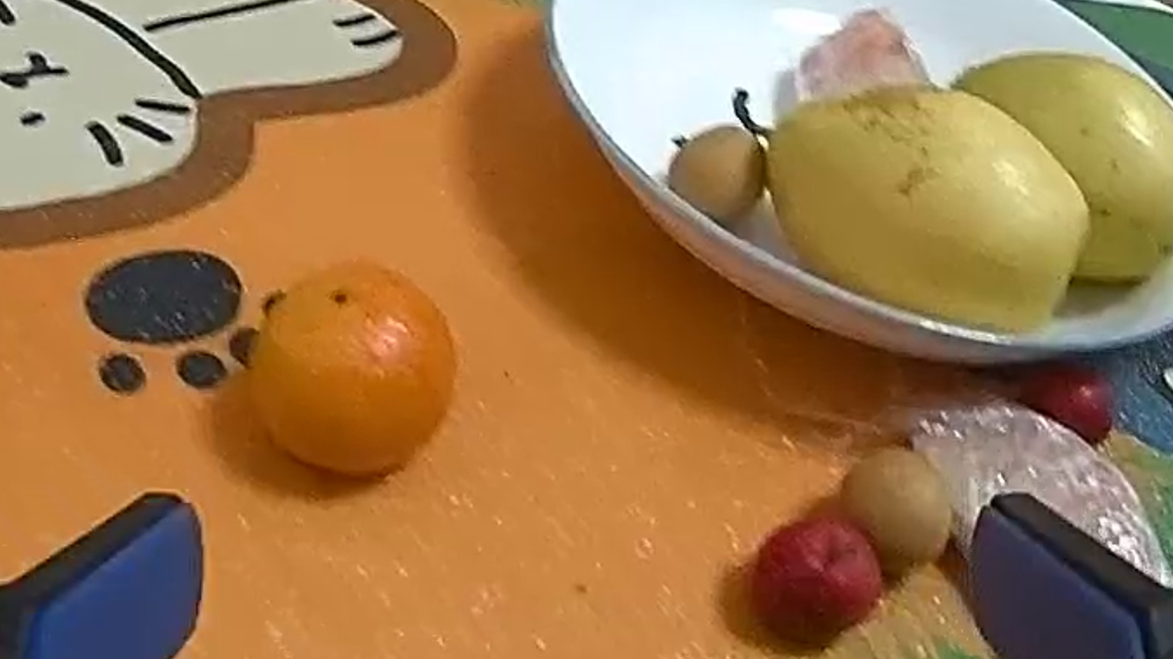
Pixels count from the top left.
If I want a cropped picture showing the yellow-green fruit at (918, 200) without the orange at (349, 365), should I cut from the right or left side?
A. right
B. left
B. left
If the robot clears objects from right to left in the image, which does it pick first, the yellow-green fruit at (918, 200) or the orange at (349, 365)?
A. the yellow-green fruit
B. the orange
A. the yellow-green fruit
